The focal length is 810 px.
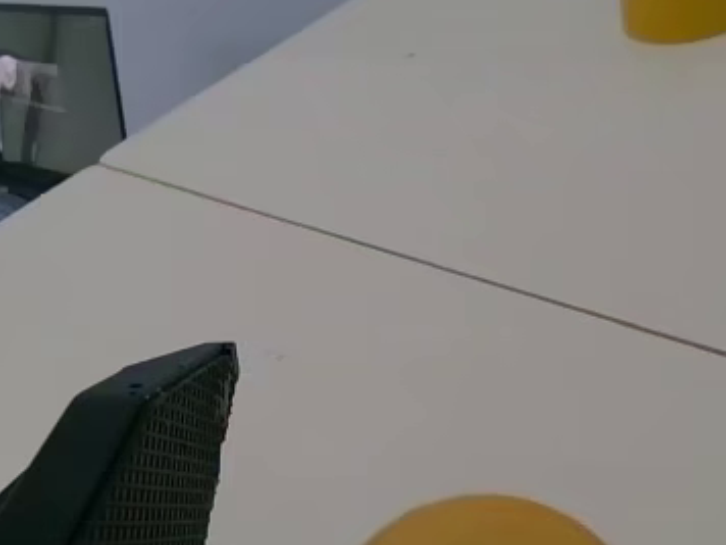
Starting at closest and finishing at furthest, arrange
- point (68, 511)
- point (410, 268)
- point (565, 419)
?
point (68, 511) < point (565, 419) < point (410, 268)

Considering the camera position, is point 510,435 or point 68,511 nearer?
point 68,511

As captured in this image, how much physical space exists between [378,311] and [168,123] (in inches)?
13.79

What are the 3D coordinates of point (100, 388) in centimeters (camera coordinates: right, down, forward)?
(-2.5, 1.1, 8.0)

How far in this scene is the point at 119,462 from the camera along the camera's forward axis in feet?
0.228

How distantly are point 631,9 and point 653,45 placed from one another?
3.0 cm

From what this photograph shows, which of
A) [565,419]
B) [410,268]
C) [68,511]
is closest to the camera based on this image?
[68,511]

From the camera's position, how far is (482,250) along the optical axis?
1.212 ft

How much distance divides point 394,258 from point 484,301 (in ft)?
0.203

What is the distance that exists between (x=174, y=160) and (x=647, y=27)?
0.322 m

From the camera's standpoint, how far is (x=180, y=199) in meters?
0.508

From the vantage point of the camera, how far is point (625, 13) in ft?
1.576

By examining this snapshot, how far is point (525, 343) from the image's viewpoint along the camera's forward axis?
0.312 meters

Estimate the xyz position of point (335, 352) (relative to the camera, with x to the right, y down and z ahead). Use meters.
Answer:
(-0.011, 0.034, 0.345)

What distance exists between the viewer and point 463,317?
1.103 ft

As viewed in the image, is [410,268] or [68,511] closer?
[68,511]

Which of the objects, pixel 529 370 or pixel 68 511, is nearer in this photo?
pixel 68 511

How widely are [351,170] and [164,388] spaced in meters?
0.394

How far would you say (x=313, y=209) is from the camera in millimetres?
447

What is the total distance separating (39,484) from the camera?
67 mm

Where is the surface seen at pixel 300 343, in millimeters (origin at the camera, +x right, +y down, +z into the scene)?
(-27, 32, 355)

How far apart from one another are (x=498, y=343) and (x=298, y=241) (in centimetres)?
14.5

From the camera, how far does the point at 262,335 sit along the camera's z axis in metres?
0.370
